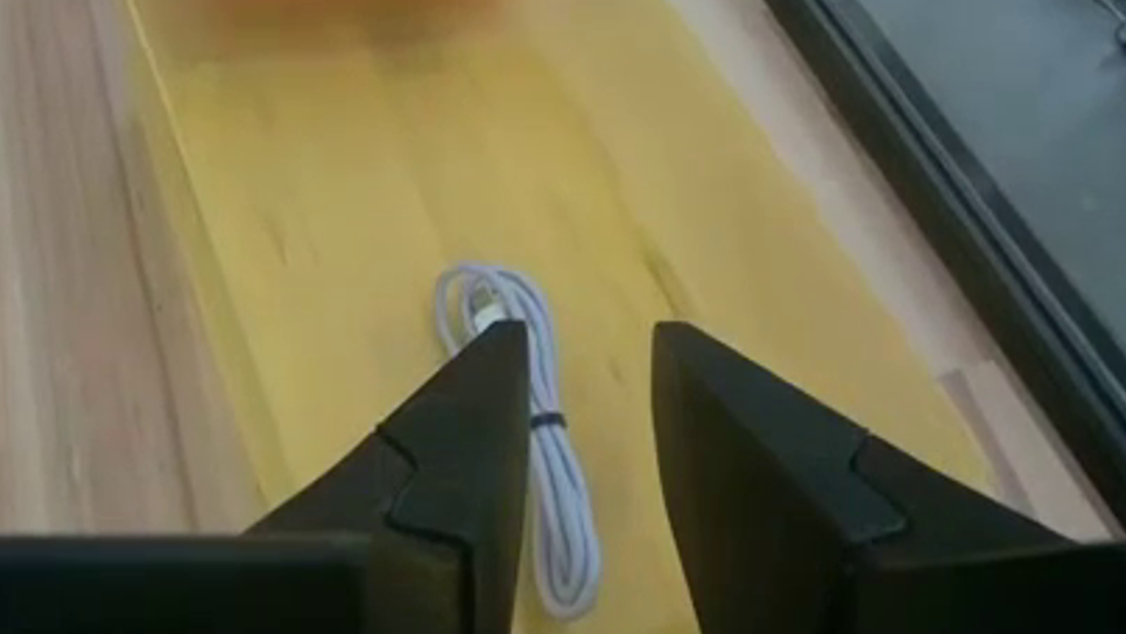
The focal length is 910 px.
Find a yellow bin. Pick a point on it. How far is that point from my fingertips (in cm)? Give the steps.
Where the fingertips would meet: pixel (596, 354), depth ≈ 10.9 cm
Yellow bin: pixel (437, 96), depth ≈ 36.3 cm
Forward = object depth - fingertip depth = 36.3 - 10.9 = 25.4 cm
Right of the fingertips ≈ -3.9 cm
Down from the fingertips ≈ -6.0 cm
Distance = √(forward² + right² + down²) = √(25.4² + (-3.9)² + (-6.0)²) = 26.4 cm
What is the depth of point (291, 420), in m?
0.27
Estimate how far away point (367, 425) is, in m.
0.28
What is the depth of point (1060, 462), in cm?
35.8
